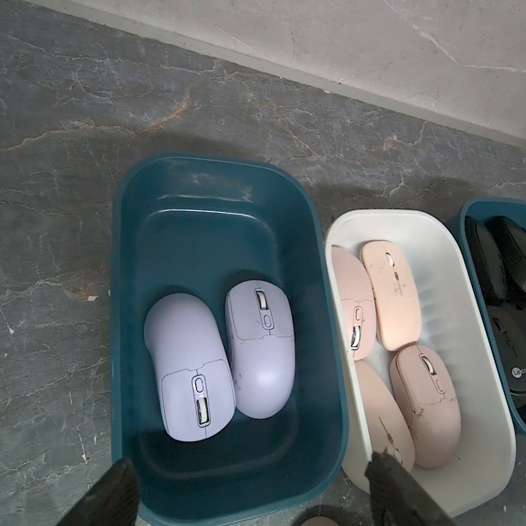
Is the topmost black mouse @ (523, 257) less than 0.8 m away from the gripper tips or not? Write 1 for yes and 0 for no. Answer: 1
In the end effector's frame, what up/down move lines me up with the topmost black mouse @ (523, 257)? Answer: down 0.054 m
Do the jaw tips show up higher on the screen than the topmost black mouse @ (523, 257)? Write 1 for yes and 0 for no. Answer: 0
